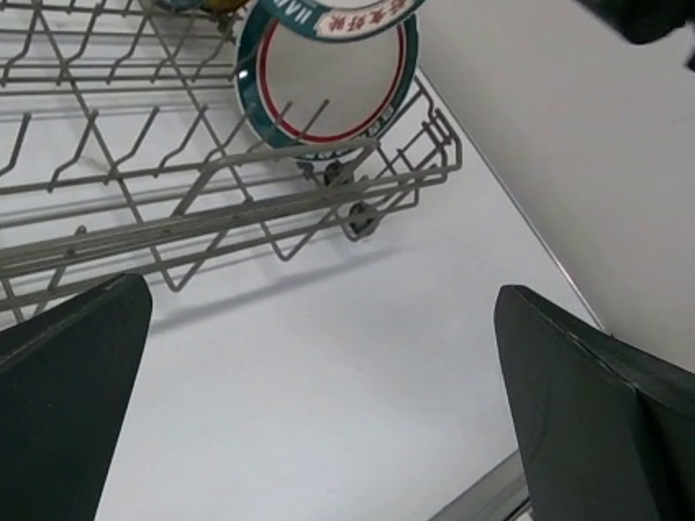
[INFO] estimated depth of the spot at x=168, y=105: 24 inches
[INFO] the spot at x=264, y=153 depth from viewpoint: 21 inches
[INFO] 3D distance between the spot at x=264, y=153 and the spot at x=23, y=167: 7 inches
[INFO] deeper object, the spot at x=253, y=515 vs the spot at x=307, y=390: the spot at x=307, y=390
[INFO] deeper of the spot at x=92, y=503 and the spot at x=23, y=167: the spot at x=23, y=167
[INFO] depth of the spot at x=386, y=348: 24 inches
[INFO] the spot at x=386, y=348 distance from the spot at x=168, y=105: 12 inches
